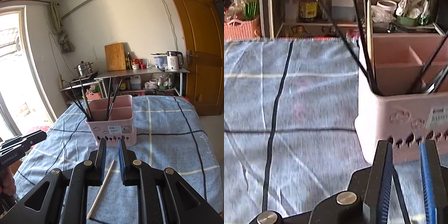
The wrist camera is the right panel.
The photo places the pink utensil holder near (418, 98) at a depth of 278 millimetres.
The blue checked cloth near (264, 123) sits 400 millimetres from the camera.
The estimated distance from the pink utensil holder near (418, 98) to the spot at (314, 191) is 167 millimetres.
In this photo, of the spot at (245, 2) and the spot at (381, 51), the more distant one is the spot at (245, 2).
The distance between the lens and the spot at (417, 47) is 340 millimetres.
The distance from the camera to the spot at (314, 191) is 309 millimetres.
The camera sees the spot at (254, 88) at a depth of 471 millimetres.
